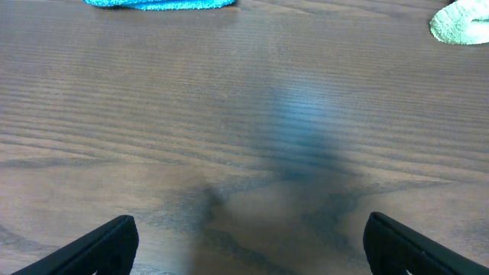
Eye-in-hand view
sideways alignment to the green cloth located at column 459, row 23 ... Right: 0.207 m
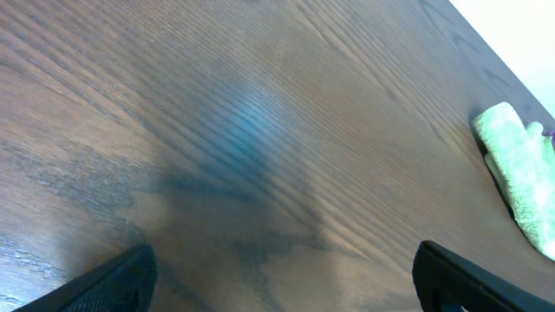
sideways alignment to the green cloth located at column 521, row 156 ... Right: 0.317 m
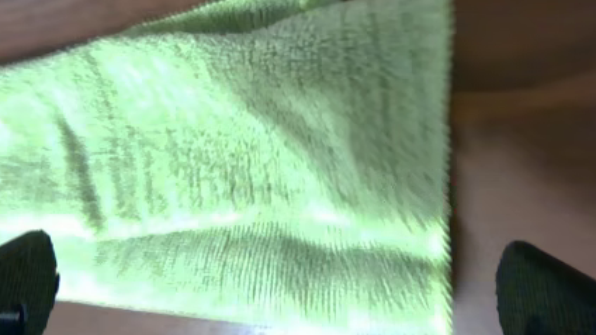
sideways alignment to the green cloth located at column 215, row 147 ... Left: 0.020 m
